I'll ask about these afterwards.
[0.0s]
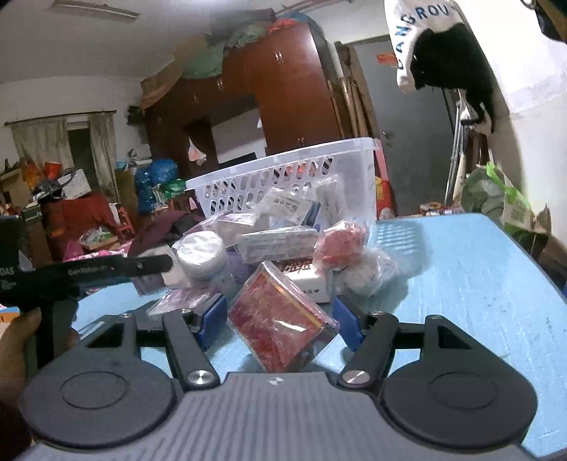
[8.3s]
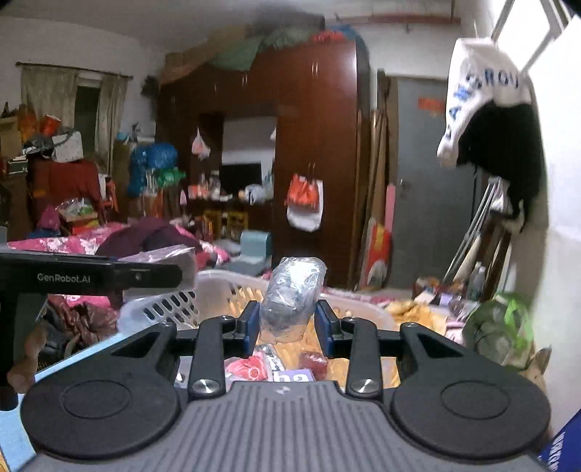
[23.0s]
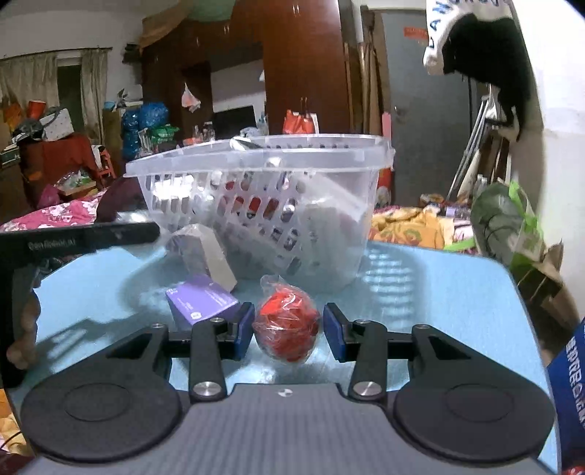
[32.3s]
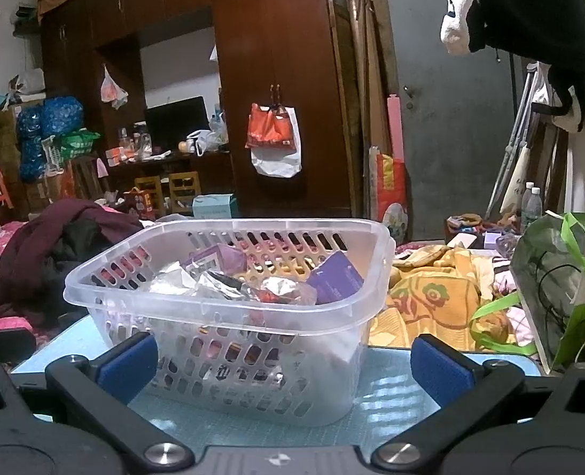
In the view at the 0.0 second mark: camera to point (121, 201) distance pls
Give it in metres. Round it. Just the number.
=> 3.4
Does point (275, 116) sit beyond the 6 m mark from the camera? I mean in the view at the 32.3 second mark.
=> nope
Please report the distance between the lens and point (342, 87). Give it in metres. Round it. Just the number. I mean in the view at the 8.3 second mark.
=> 2.1
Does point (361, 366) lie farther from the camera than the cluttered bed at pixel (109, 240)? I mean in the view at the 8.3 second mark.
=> nope
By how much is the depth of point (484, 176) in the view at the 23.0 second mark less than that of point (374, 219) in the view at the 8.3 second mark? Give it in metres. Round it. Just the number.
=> 1.2
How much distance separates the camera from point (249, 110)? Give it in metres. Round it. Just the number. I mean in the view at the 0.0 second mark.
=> 3.1
